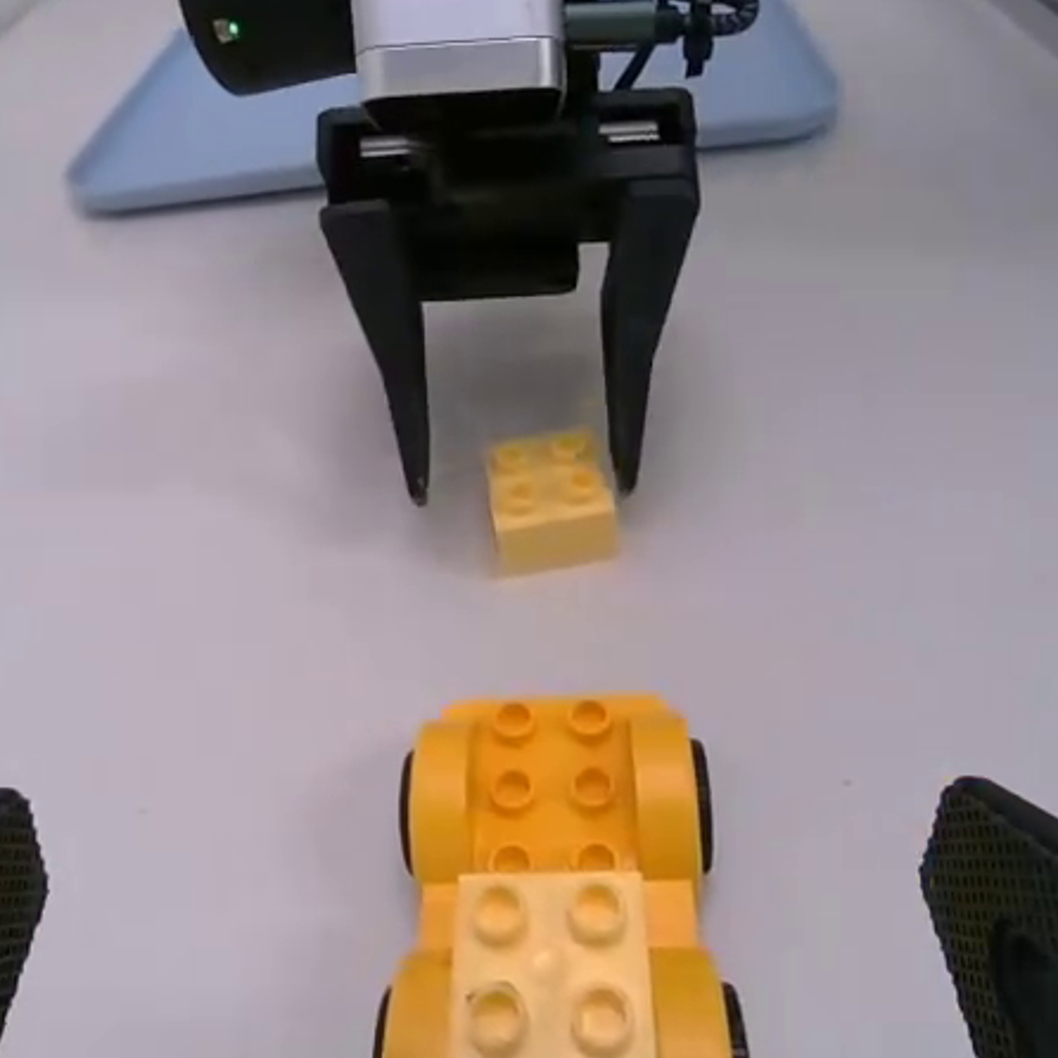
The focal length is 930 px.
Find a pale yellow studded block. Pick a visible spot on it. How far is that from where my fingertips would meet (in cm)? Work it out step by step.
Where the fingertips would meet: at (485, 836), depth ≈ 9.5 cm
Pale yellow studded block: at (551, 954), depth ≈ 14.8 cm
Forward = object depth − fingertip depth = 14.8 − 9.5 = 5.3 cm
Right of the fingertips ≈ 1.1 cm
Down from the fingertips ≈ 3.8 cm
Total distance = √(forward² + right² + down²) = √(5.3² + 1.1² + 3.8²) = 6.6 cm
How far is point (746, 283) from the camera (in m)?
0.349
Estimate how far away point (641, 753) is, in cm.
18.1
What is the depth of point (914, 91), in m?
0.450
